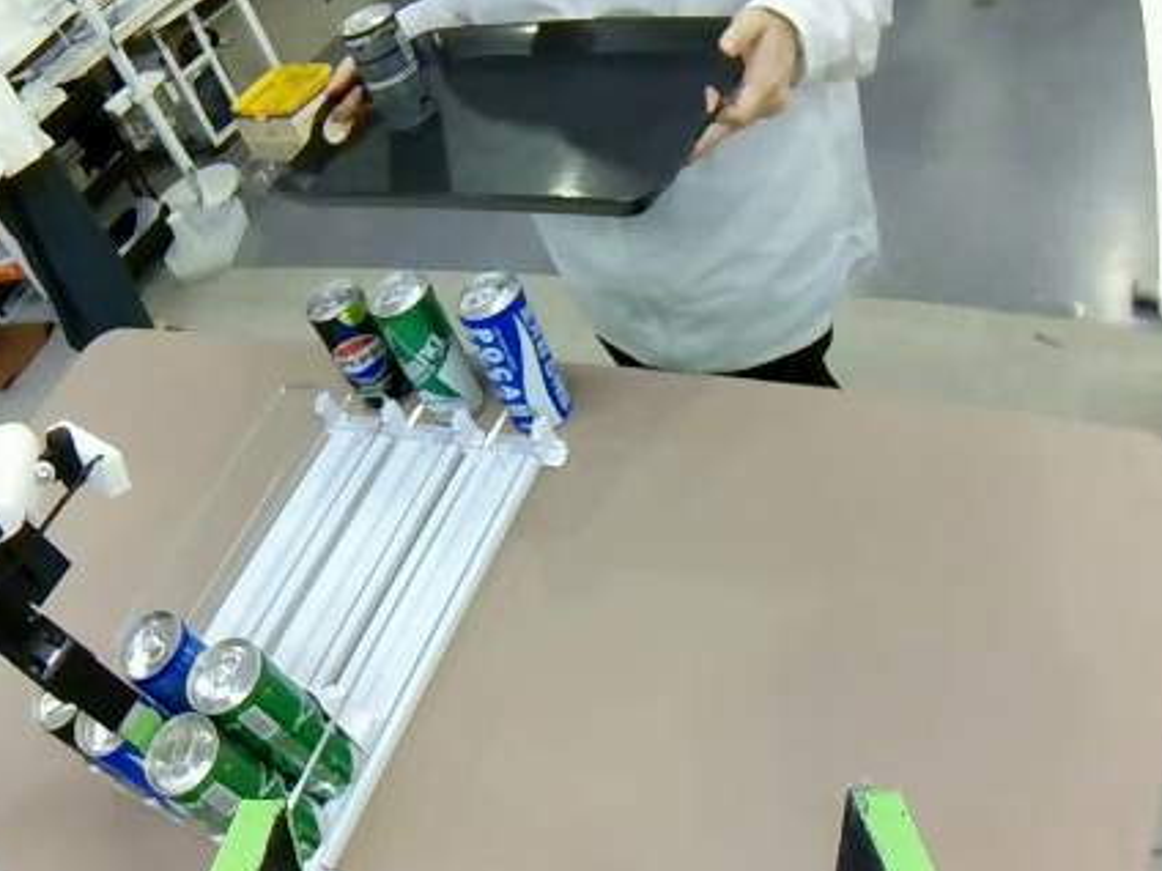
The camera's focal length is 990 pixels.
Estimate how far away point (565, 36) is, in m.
0.758
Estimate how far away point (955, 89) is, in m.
2.547
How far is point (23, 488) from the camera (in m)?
0.422
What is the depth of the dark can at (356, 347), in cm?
84.9
